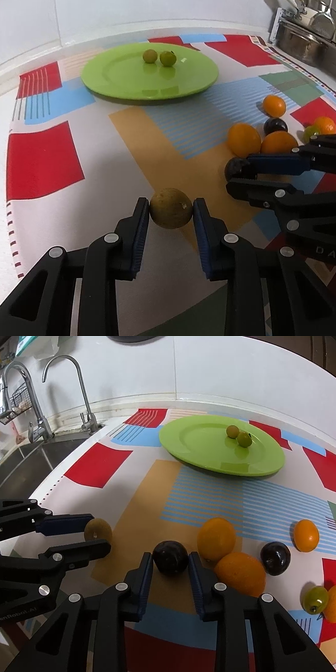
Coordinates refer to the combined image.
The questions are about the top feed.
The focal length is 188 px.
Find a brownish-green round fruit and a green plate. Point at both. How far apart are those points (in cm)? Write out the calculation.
Brownish-green round fruit: at (170, 208), depth ~ 10.6 cm
Green plate: at (118, 79), depth ~ 26.1 cm
Offset in the image plane ~ 16.7 cm
Depth offset = 26.1 - 10.6 = 15.5 cm
Straight-line distance = sqrt(offset in the image plane**2 + depth offset**2) = sqrt(16.7**2 + 15.5**2) = 22.8 cm
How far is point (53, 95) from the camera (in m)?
0.242
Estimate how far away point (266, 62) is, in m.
0.392
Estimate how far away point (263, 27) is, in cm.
53.0
